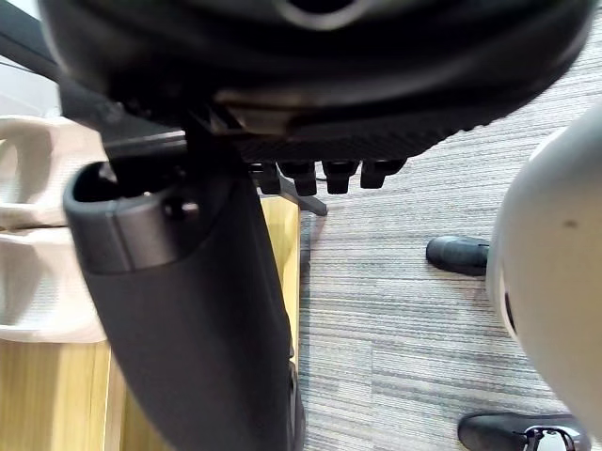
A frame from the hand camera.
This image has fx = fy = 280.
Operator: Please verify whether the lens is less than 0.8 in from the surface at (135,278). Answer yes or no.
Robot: No.
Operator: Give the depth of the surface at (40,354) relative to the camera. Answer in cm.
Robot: 24.1 cm.
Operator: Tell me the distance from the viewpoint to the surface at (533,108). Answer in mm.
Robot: 517 mm.
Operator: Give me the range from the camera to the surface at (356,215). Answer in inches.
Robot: 24.3 in.
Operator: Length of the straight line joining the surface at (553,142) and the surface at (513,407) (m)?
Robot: 0.511 m.
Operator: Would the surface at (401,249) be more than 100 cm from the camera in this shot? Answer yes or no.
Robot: No.
